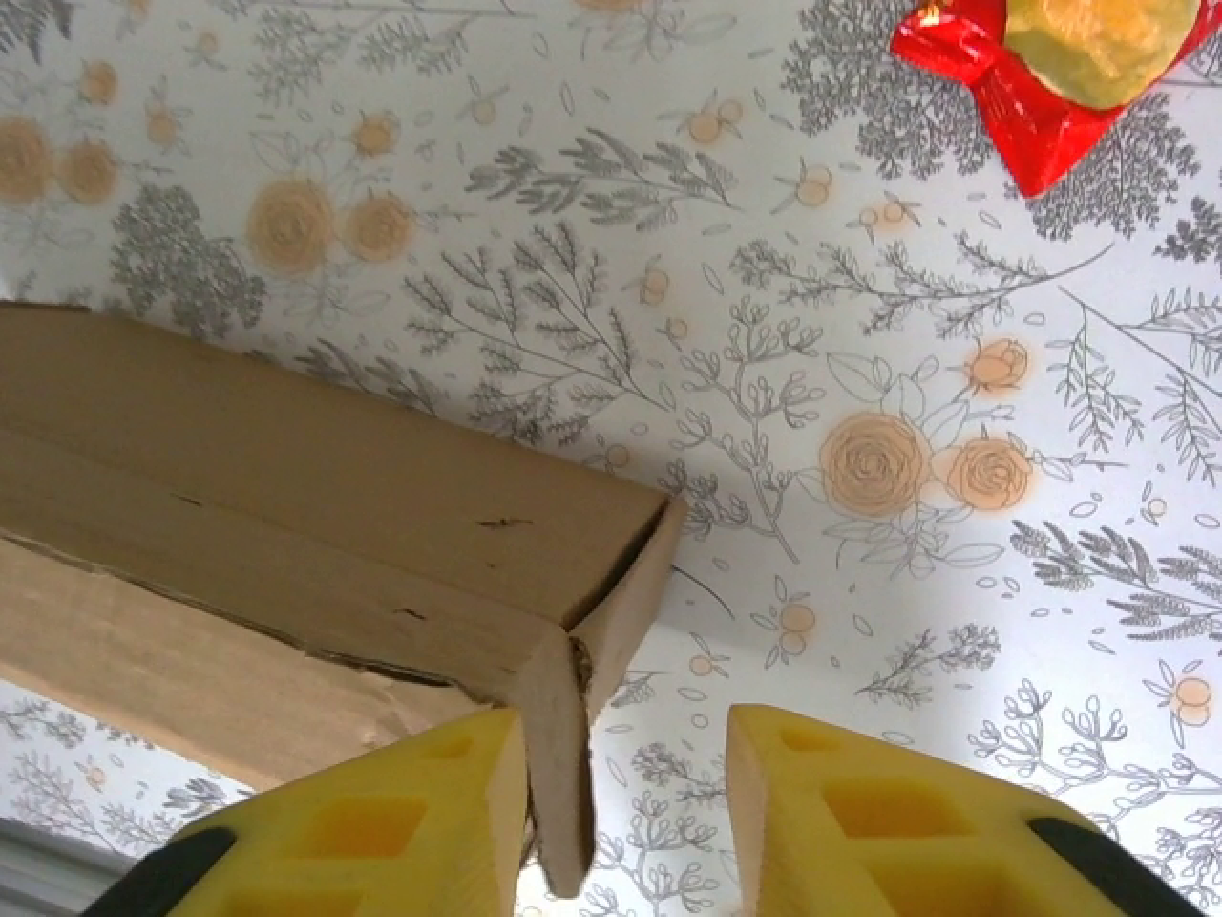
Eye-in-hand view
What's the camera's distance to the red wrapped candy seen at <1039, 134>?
About 24.7 cm.
